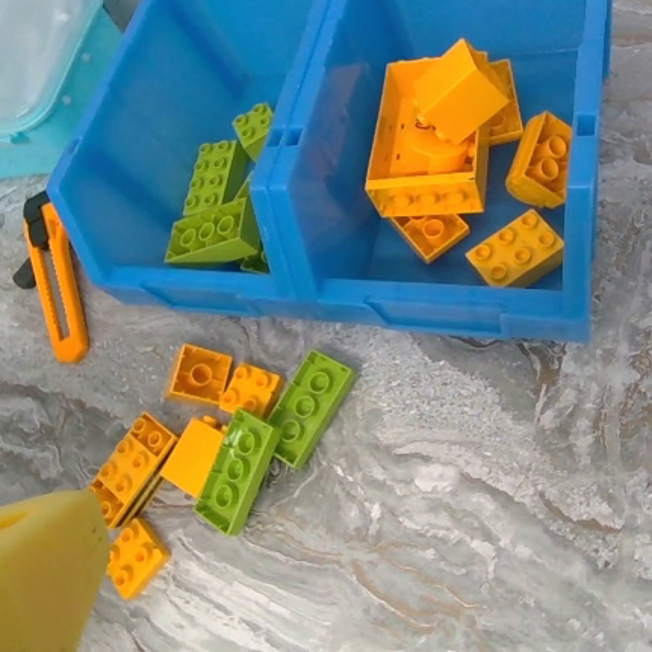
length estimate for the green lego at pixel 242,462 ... 6.3 cm.
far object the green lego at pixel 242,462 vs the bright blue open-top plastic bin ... The bright blue open-top plastic bin.
